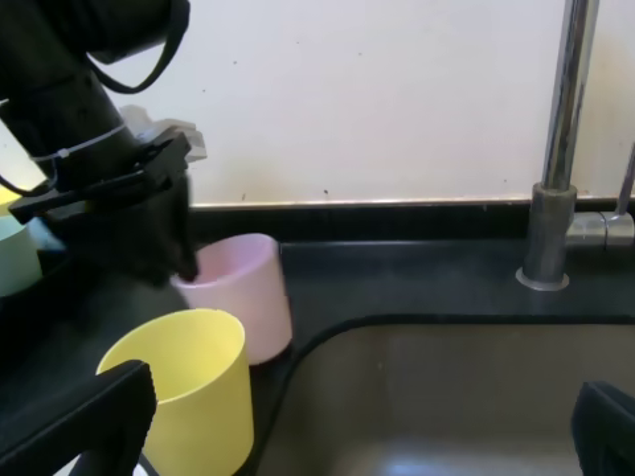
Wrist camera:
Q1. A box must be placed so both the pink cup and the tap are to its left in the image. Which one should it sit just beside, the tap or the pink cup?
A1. The tap.

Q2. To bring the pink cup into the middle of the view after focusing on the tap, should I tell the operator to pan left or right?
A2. Left.

